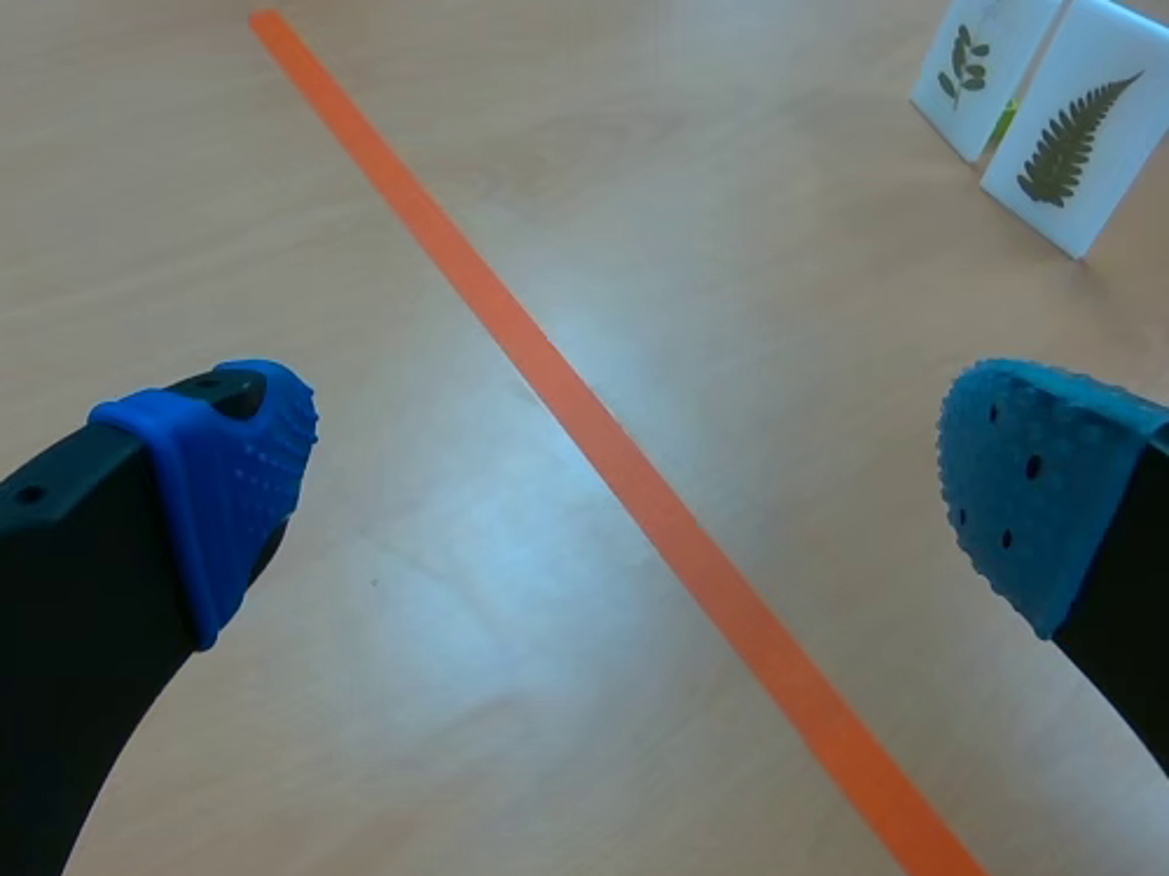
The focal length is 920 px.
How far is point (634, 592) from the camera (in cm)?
31.5
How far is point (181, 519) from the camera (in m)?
0.092
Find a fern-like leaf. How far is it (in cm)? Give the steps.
Pixel: (1053, 171)
Endpoints: (1035, 201), (1101, 86)
Size in the image = sqrt((1101 - 1035)^2 + (201 - 86)^2) = 133 px
True size ≈ 5.9 cm
Depth = focal length * true size / size in the image = 920 * 5.9 / 133 = 40.8 cm
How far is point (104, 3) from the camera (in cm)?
50.0
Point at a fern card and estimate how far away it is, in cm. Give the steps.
Pixel: (1116, 78)
Endpoints: (1021, 216), (1150, 21)
Size in the image = sqrt((1150 - 1021)^2 + (216 - 21)^2) = 234 px
True size ≈ 10.2 cm
Depth = focal length * true size / size in the image = 920 * 10.2 / 234 = 40.1 cm
